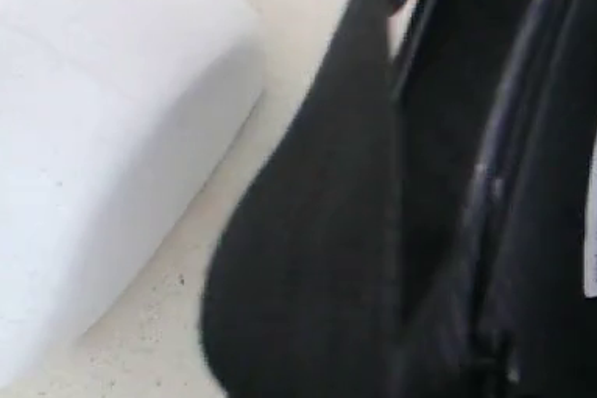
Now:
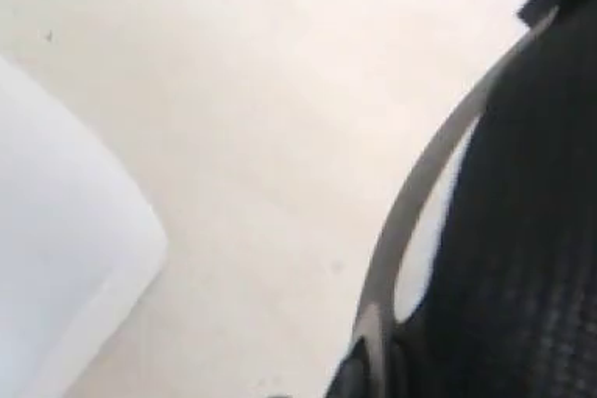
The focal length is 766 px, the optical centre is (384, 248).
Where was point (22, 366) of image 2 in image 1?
[75, 222]
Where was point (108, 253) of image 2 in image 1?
[178, 58]
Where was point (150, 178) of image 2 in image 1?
out of view
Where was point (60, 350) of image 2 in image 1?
[126, 199]
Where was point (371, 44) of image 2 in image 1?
out of view
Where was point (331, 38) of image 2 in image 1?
out of view
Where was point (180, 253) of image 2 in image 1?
[288, 61]
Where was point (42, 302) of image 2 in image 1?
[90, 131]
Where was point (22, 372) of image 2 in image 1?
[77, 230]
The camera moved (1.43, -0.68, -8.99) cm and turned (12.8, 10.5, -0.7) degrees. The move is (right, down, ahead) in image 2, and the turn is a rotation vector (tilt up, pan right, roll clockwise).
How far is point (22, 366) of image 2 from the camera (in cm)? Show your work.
In image 1: (75, 222)
Lens distortion: small
With the camera's turn undone = (75, 222) rotated by (-12.8, -10.5, 0.7) degrees = (-112, 396)
Parallax in x = -112 − 22 = -134 px
Pixels from centre = -112 − 384 = -496 px
Depth = (focal length × move right − pixels from centre × move ahead) / parallax = (766 × 1.43 − (-496) × (-8.99)) / (-134) = (1095.38 − 4459.04) / (-134) = -3363.66 / (-134) = 25.1 cm
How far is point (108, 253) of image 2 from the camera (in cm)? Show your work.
In image 1: (178, 58)
Lens distortion: small
With the camera's turn undone = (178, 58) rotated by (-12.8, -10.5, 0.7) degrees = (28, 223)
Parallax in x = 28 − 108 = -80 px
Pixels from centre = 28 − 384 = -356 px
Depth = (focal length × move right − pixels from centre × move ahead) / parallax = (766 × 1.43 − (-356) × (-8.99)) / (-80) = (1095.38 − 3200.44) / (-80) = -2105.06 / (-80) = 26.3 cm
